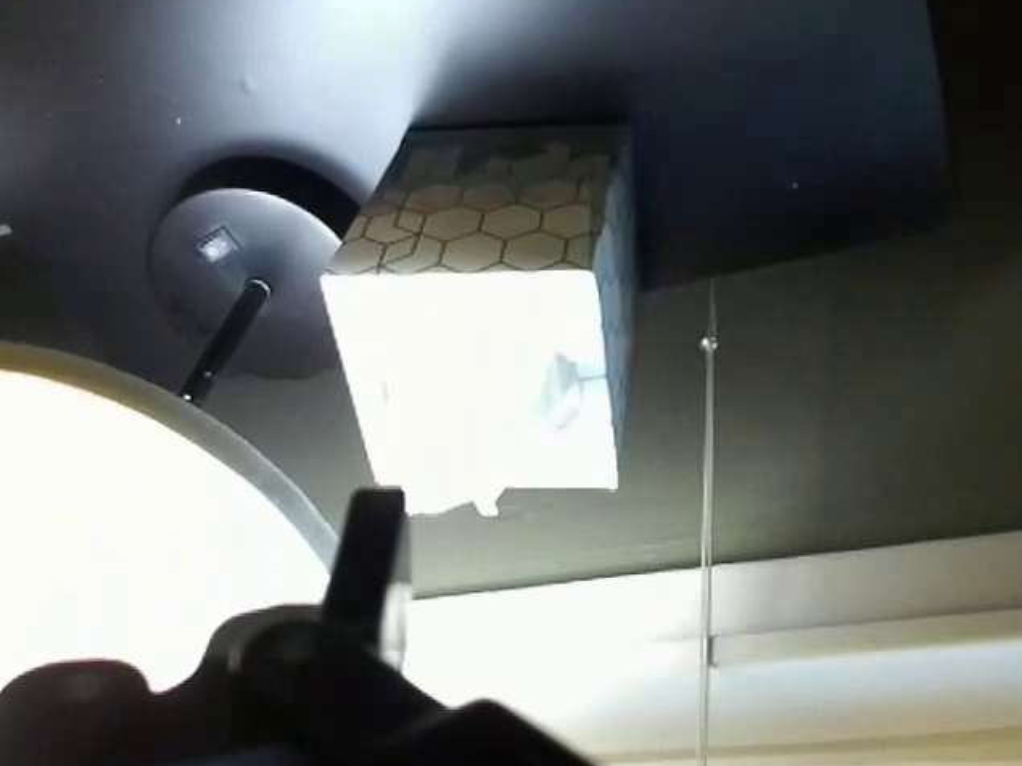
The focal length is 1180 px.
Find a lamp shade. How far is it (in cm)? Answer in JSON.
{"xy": [13, 517], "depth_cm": 35.3}
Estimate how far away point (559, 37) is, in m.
0.523
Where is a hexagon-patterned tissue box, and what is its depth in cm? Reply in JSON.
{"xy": [478, 280], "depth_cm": 45.6}
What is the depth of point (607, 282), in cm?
48.0
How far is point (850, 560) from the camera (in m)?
0.640
